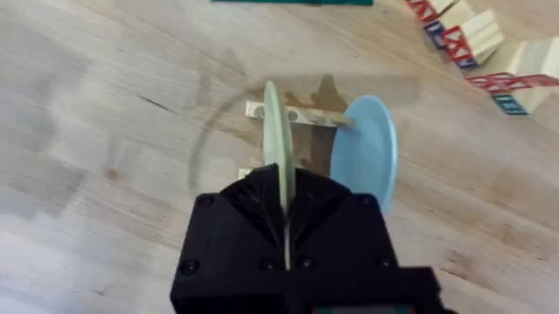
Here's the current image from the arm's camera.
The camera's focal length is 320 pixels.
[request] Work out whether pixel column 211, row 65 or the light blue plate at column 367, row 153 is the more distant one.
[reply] Looks like pixel column 211, row 65.
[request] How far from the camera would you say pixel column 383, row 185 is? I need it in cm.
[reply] Approximately 22.3 cm.
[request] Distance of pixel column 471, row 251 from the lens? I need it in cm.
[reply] The depth is 35.9 cm.
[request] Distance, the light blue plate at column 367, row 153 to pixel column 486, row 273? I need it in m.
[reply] Around 0.243 m, point to point.
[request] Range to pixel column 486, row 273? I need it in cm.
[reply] Around 36.3 cm.
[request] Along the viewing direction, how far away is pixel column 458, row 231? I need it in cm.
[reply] Close to 35.5 cm.
